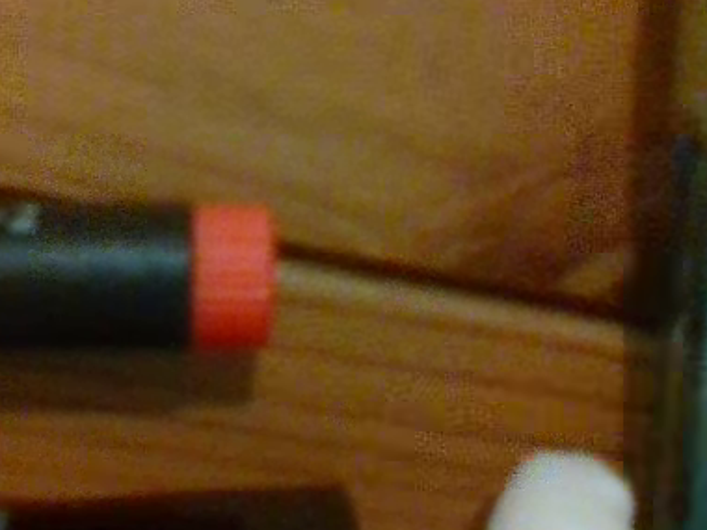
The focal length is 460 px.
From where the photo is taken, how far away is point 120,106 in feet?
0.231

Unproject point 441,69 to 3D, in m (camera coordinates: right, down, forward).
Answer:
(0.015, -0.035, 0.084)

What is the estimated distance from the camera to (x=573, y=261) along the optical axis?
0.095 meters

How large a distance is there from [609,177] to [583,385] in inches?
1.53

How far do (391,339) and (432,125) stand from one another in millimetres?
39

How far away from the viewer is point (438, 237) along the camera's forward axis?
0.290 ft

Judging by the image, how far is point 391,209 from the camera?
8.5 centimetres

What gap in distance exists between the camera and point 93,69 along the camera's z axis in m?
0.068

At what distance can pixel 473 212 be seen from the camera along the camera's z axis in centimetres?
8.9

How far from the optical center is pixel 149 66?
0.071 m

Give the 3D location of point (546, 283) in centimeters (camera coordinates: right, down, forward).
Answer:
(3.4, 0.3, 9.5)

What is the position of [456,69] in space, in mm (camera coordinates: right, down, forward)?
(18, -35, 85)

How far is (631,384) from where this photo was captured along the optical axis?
101mm

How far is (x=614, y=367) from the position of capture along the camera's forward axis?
100 mm
